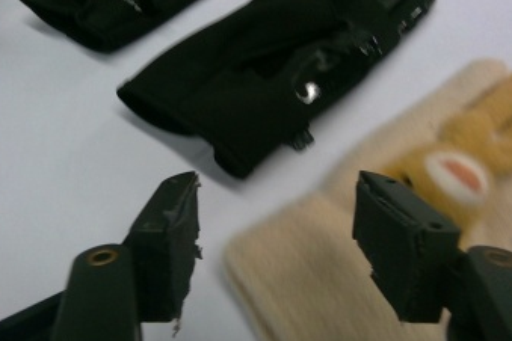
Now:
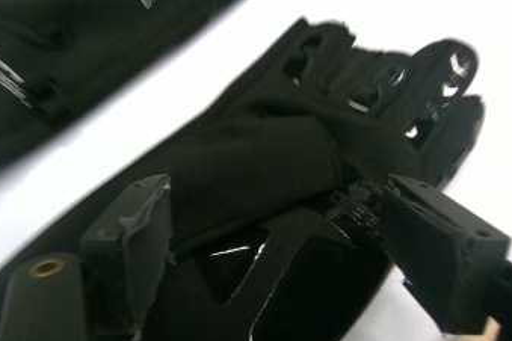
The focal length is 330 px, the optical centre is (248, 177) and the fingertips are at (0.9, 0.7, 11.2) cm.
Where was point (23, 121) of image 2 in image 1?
[134, 17]
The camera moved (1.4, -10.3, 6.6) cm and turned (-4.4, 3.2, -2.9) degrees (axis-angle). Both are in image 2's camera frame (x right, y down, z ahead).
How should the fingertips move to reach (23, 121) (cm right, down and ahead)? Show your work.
Same point in image 1: (134, 17)
Lens distortion: small
Without the rotation = (134, 17) rotated by (4.4, -3.2, 2.9) degrees = (117, -26)
Shift in y = -26 - 121 = -147 px
Pixels from centre = -26 - 177 = -203 px
Depth = (focal length × move down - pixels from centre × move ahead) / shift = (330 × (-10.3) - (-203) × 6.6) / (-147) = (-3399 - (-1339.8)) / (-147) = -2059.2 / (-147) = 14.0 cm
Right of the camera ≈ -9.7 cm
Down from the camera ≈ -2.4 cm
From the fingertips = (right, down, depth) - fingertips = (-9.7, -2.4, 14.0) - (0.9, 0.7, 11.2) = (-10.6, -3.1, 2.8) cm
Between the fingers? no
